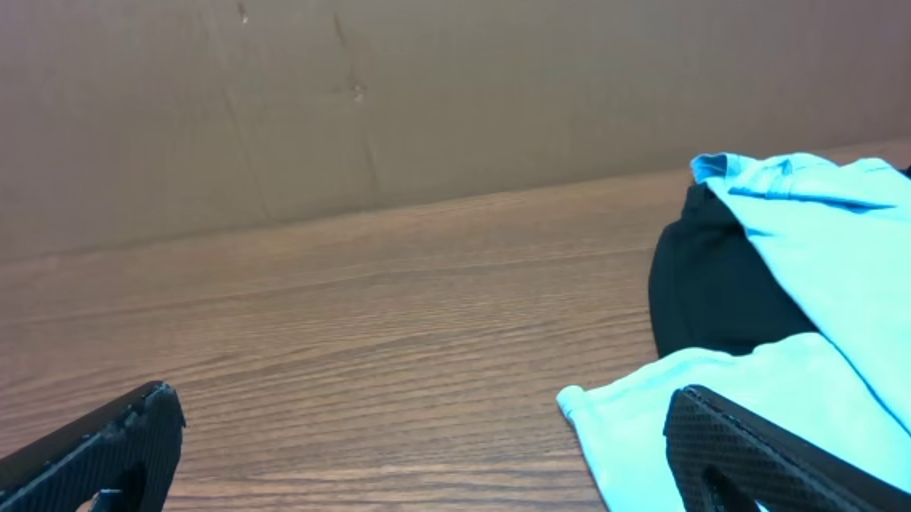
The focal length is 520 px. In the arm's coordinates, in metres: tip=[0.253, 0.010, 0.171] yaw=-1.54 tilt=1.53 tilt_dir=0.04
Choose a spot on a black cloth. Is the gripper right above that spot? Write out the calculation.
Black cloth: at (724, 311)
Where the gripper would land: below the image
Error right in the image ≈ 0.184 m
Error up in the image ≈ 0.230 m
Image right, in the arm's axes = (cos(yaw), sin(yaw)) = (cos(-1.54), sin(-1.54)) = (0.031, -1.000)
Image up, in the arm's axes = (-sin(yaw), cos(yaw)) = (1.000, 0.031)
Move = error right · image right + error up · image up = 0.184 · (0.031, -1.000) + 0.230 · (1.000, 0.031) = (0.236, -0.177) m
Goal = tip + move = (0.253, 0.010) + (0.236, -0.177) = (0.489, -0.167) m
Distance to move = √(0.236² + (-0.177)²) = 0.295 m
Lined up (within 0.02 m)? 0.295 ≥ 0.02, so no
